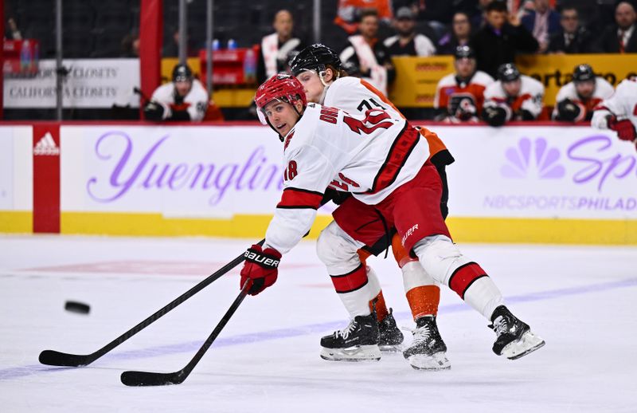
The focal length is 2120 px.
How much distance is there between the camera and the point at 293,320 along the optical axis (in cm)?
947

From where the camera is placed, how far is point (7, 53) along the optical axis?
20641 mm

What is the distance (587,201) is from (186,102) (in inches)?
161

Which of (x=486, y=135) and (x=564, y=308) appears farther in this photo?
(x=486, y=135)

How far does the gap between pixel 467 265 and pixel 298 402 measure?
114cm

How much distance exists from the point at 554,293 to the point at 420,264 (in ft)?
12.9

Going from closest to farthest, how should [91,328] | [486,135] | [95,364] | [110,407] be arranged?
[110,407], [95,364], [91,328], [486,135]

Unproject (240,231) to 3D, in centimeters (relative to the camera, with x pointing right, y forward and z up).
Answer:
(-68, 1837, -22)

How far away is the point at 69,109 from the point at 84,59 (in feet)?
1.63

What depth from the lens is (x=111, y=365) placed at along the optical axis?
7.31m

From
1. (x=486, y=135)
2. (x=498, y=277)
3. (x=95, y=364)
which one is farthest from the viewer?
(x=486, y=135)

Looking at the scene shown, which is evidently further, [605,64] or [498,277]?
[605,64]

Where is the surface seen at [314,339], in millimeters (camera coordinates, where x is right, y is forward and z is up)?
(-18, 8500, -532)

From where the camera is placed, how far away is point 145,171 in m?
18.7

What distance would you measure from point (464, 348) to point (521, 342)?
1.38 m

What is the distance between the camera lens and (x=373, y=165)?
24.1 feet

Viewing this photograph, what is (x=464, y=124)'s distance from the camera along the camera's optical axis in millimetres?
17656

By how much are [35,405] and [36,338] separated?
2.49 metres

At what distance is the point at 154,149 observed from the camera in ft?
61.5

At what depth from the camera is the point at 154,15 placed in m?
19.6

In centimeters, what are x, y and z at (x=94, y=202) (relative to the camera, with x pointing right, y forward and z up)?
(-200, 1894, 3)

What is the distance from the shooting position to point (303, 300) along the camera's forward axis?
1086cm

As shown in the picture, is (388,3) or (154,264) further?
(388,3)
